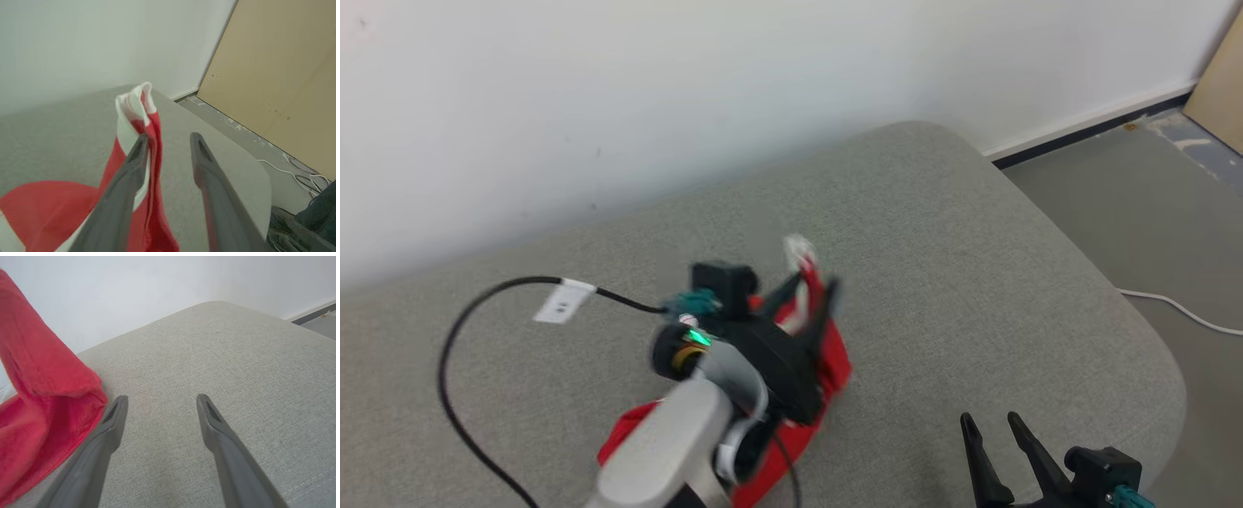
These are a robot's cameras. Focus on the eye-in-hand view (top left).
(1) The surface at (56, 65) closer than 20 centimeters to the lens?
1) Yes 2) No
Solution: 2
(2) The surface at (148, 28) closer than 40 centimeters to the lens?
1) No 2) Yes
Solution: 1
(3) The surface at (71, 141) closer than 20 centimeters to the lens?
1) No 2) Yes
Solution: 1
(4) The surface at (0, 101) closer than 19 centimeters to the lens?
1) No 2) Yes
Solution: 1
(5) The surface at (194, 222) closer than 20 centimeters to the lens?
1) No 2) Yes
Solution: 1
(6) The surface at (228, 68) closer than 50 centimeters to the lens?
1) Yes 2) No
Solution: 2
